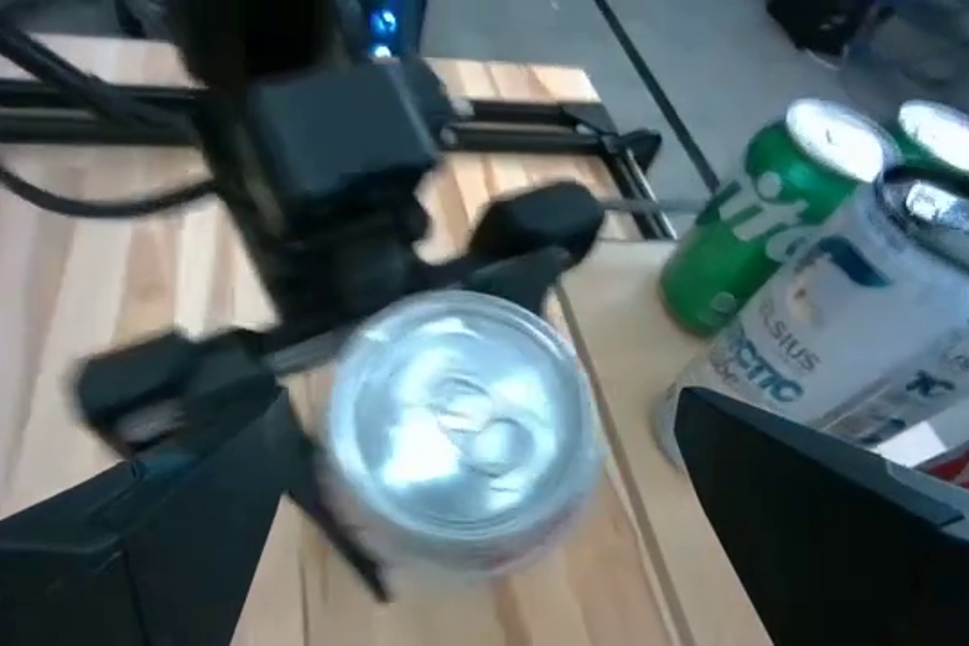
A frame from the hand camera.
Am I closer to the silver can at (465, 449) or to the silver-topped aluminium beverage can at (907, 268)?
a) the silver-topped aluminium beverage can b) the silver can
b
